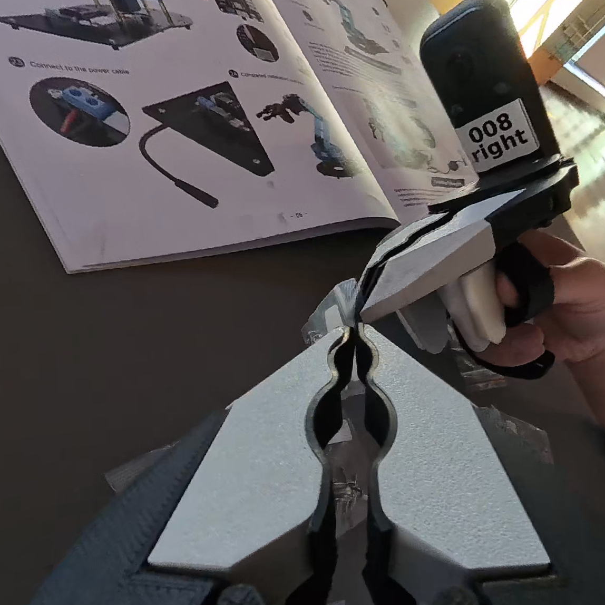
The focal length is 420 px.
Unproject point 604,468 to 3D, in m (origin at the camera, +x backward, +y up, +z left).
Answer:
(-0.284, -0.128, -0.234)

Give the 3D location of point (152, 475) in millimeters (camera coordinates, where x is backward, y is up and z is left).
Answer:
(-80, -33, 28)

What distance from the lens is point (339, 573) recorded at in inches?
5.85

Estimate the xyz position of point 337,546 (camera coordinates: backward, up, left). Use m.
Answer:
(-0.154, -0.097, -0.014)

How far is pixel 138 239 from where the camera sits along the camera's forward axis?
187 mm

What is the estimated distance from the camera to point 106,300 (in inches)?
6.60

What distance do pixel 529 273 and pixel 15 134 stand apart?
0.697 ft

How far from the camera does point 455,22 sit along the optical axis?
22.0 cm

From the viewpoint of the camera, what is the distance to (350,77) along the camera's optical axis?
14.41 inches

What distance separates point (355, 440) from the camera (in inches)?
7.31

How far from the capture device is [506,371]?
0.773ft

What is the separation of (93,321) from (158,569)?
115mm

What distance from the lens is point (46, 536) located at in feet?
0.393

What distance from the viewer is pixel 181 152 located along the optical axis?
220 mm
